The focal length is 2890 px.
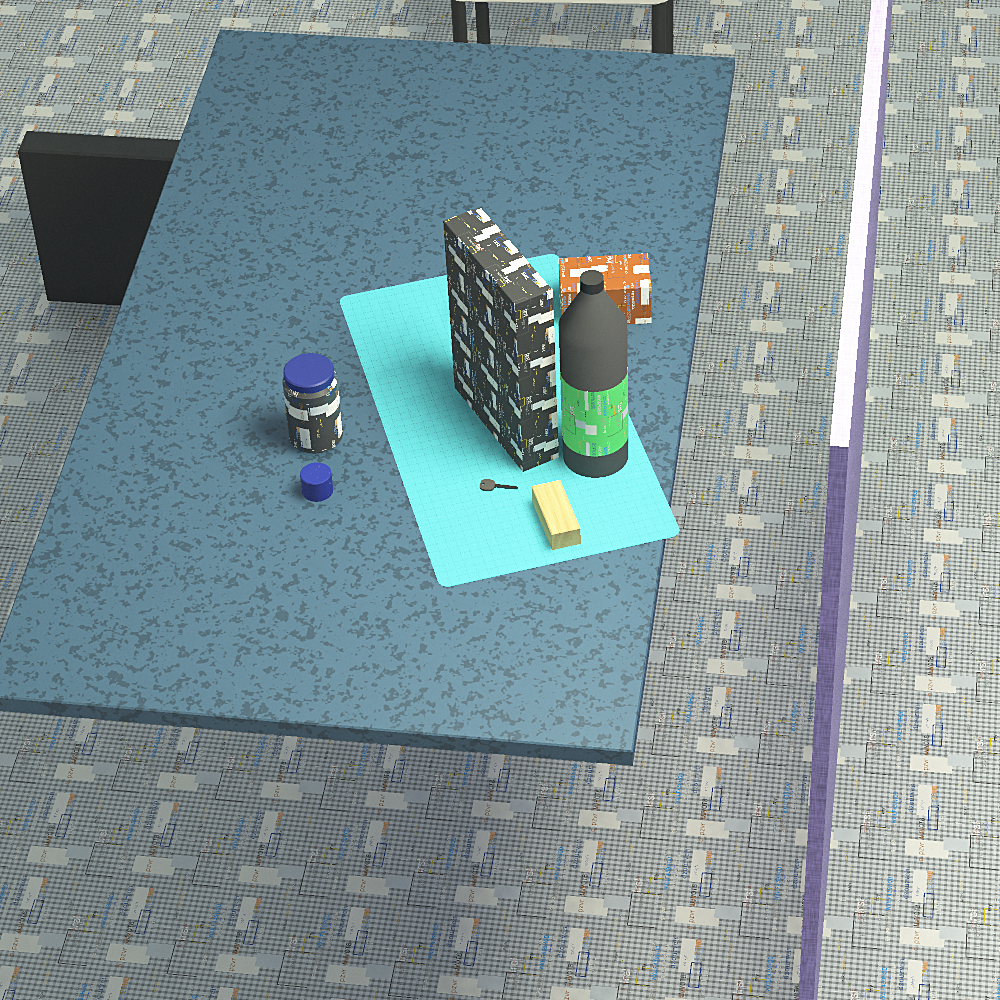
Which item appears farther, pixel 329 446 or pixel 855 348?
pixel 329 446

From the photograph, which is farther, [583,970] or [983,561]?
[983,561]

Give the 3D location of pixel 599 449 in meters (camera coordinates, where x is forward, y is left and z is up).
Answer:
(3.787, -0.131, 0.066)

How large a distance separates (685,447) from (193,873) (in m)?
1.242

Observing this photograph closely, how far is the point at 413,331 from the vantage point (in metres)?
4.045

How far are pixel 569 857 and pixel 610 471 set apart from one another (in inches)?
37.04

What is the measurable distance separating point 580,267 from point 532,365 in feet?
1.158

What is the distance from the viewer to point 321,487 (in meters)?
3.796

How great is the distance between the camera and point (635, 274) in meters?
4.010

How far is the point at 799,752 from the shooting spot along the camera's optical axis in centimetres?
467.7

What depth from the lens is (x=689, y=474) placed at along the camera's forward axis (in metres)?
5.141

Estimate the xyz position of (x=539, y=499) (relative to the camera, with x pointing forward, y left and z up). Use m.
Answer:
(3.755, -0.051, 0.001)

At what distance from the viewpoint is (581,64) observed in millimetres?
4472

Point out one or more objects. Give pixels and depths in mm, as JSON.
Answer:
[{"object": "key", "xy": [492, 485], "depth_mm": 3816}, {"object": "block", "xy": [556, 515], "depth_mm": 3733}]

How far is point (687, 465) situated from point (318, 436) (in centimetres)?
142.9

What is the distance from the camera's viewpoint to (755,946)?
440.9 cm

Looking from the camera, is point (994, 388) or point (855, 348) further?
point (994, 388)

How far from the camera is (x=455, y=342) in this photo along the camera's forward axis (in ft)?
12.747
